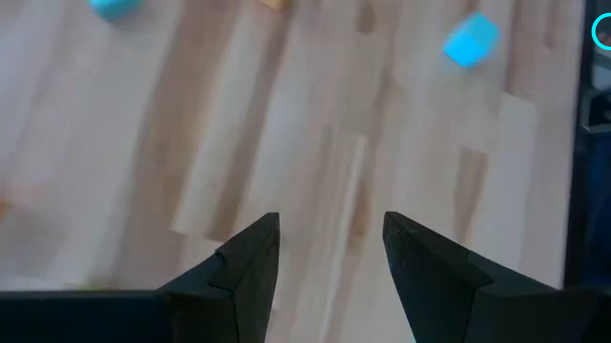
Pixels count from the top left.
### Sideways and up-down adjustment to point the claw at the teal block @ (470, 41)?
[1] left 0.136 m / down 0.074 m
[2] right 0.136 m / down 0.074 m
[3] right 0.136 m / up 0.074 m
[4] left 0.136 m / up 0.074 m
3

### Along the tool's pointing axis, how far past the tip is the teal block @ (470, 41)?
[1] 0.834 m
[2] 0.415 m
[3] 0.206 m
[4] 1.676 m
3

